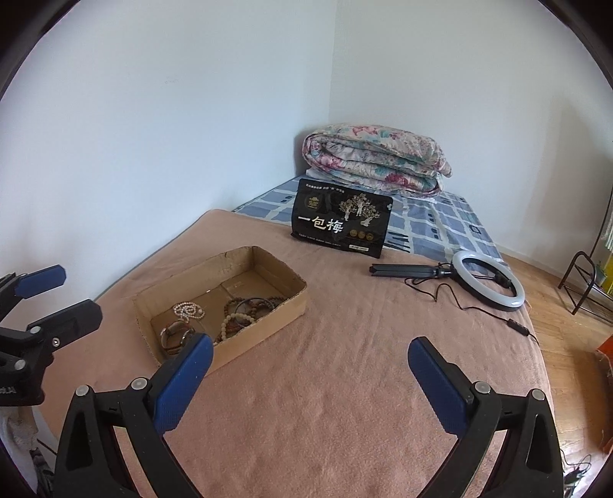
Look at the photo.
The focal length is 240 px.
Report the depth value at pixel (423,219). Give it in m. Number only.
0.848
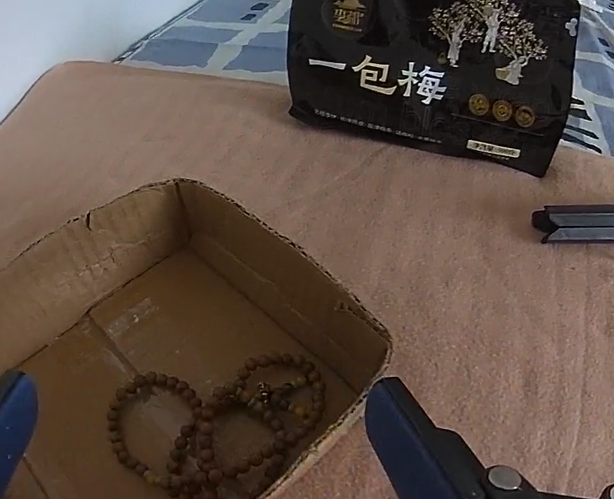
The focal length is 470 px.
Report the depth value at pixel (193,441). Give it in m. Number only.
0.214
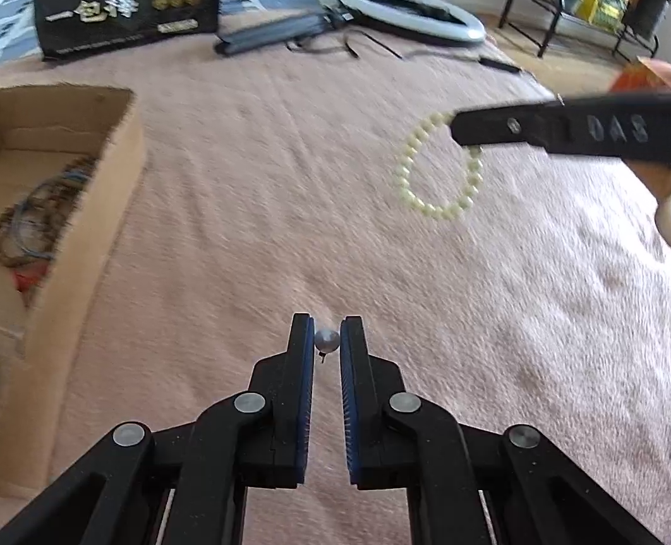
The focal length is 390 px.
Report the depth value at pixel (32,194). Give it in m. Number only.
0.210
